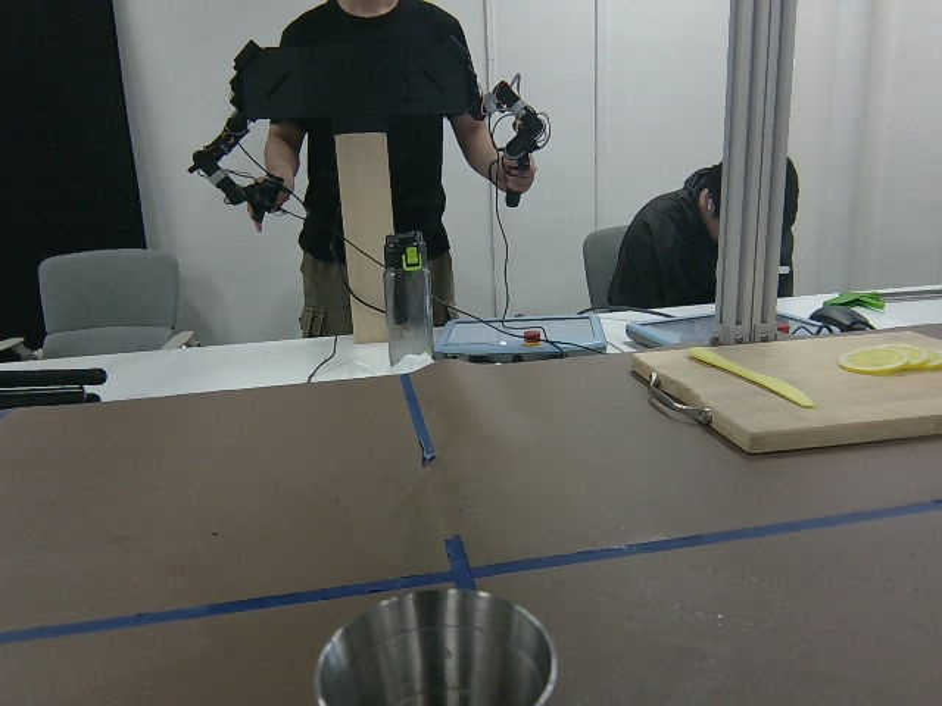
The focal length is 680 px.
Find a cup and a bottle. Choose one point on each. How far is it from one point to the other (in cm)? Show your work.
Cup: at (446, 646), depth ≈ 15.8 cm
Bottle: at (406, 280), depth ≈ 97.3 cm
Difference in the image plane ≈ 19.6 cm
Depth difference = 97.3 − 15.8 = 81.5 cm
Straight-line distance = √(difference in the image plane² + depth difference²) = √(19.6² + 81.5²) = 83.8 cm
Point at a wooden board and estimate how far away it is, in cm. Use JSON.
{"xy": [861, 408], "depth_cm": 53.8}
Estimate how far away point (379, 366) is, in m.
1.187
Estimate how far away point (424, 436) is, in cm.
57.3
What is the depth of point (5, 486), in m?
0.513
